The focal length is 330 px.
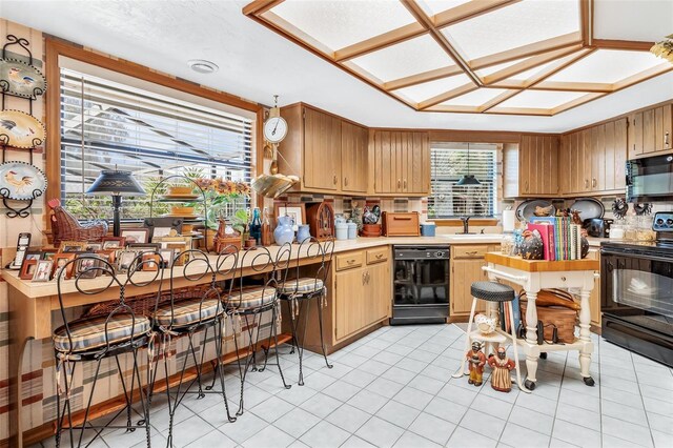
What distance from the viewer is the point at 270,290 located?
2.33 meters

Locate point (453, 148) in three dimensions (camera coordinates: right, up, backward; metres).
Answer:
(1.59, 1.02, -4.46)

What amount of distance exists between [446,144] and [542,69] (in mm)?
1970

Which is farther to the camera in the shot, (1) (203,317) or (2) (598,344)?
(2) (598,344)

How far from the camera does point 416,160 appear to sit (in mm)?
4082

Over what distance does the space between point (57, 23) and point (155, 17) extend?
58 cm

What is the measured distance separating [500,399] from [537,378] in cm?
51

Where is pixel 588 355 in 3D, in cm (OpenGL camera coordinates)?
(181, -95, -236)

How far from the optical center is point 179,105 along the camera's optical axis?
2.62 metres

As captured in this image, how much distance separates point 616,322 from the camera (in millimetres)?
3059

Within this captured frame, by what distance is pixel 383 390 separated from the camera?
229 centimetres

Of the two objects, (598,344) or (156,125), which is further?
(598,344)

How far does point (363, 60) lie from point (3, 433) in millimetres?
3100

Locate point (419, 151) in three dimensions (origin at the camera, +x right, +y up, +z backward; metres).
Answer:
(1.03, 0.90, -4.09)

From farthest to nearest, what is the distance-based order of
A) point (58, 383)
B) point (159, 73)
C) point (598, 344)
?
point (598, 344), point (159, 73), point (58, 383)

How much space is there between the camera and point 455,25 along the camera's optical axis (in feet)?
6.25

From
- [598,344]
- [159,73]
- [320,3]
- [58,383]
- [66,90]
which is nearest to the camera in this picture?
[58,383]

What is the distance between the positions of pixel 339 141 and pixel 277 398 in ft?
8.27

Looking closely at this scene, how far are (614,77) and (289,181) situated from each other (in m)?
2.74

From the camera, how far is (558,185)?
4.23 m

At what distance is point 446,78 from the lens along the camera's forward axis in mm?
2584

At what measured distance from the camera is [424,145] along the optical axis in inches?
161
